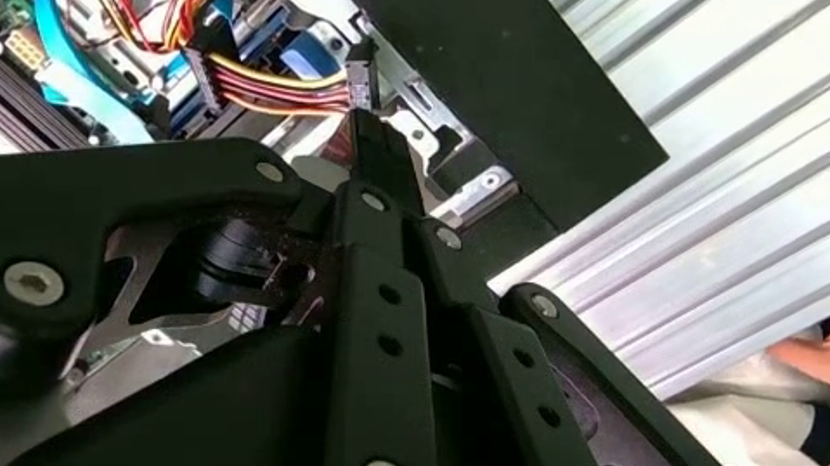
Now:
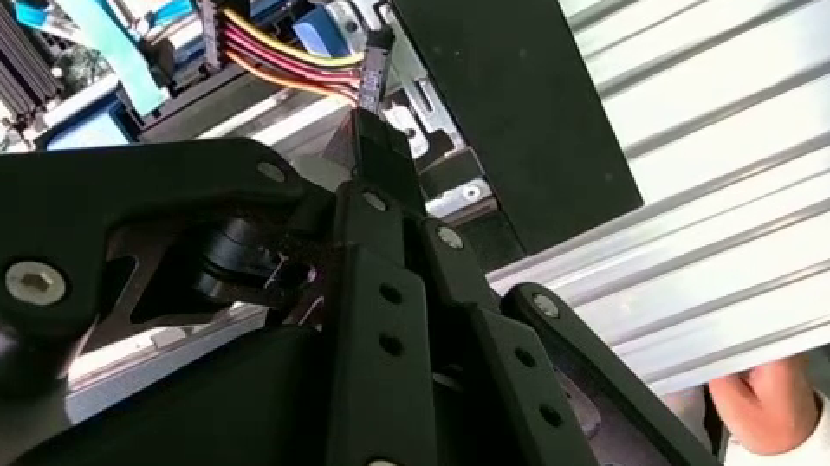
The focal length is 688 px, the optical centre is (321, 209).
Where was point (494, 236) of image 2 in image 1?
[521, 219]
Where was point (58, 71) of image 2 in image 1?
[94, 140]
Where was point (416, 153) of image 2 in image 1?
[428, 152]
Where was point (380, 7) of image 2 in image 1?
[356, 20]
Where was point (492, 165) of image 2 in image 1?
[503, 150]
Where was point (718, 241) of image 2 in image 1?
[791, 176]
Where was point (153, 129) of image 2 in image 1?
hidden
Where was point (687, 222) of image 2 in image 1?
[752, 162]
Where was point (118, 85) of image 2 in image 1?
hidden
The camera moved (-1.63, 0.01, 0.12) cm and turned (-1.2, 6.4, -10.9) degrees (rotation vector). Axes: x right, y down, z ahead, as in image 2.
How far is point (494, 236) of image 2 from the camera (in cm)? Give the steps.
In image 1: (521, 219)
Lens distortion: small
Corrected for the turn = (521, 219) rotated by (1.2, -6.4, 10.9) degrees = (436, 234)
Disparity in x = 436 - 494 = -58 px
Pixels from centre = 436 - 321 = 115 px
Depth = (focal length × move right - pixels from centre × move ahead) / disparity = (688 × (-1.63) - 115 × 0.12) / (-58) = (-1121.44 - 13.8) / (-58) = -1135.24 / (-58) = 19.6 cm
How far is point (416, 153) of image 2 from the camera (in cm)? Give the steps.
In image 1: (428, 152)
Lens distortion: small
Corrected for the turn = (428, 152) rotated by (1.2, -6.4, 10.9) degrees = (361, 152)
Disparity in x = 361 - 416 = -55 px
Pixels from centre = 361 - 321 = 40 px
Depth = (focal length × move right - pixels from centre × move ahead) / disparity = (688 × (-1.63) - 40 × 0.12) / (-55) = (-1121.44 - 4.8) / (-55) = -1126.24 / (-55) = 20.5 cm
